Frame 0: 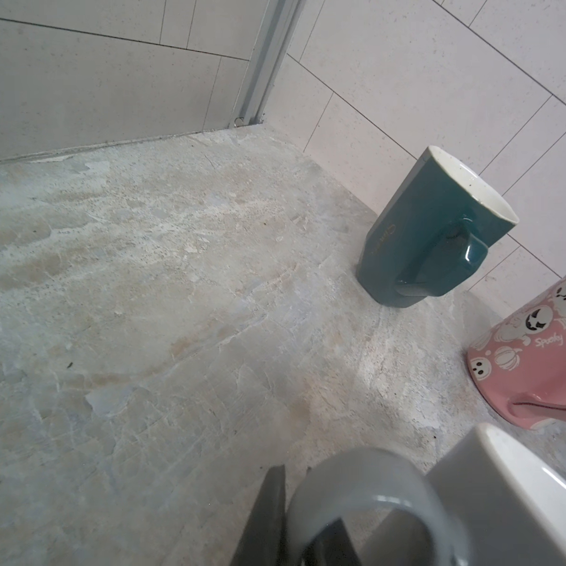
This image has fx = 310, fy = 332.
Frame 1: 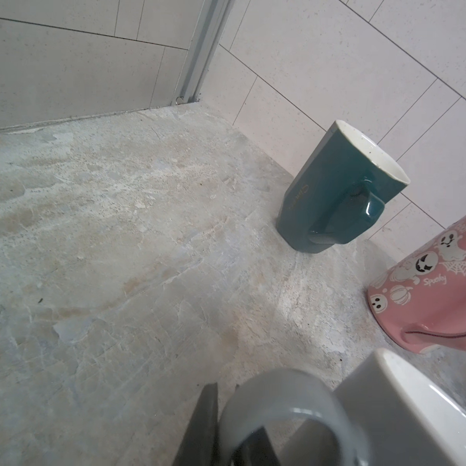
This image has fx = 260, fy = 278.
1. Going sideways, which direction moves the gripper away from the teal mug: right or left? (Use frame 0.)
left
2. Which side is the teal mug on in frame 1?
right
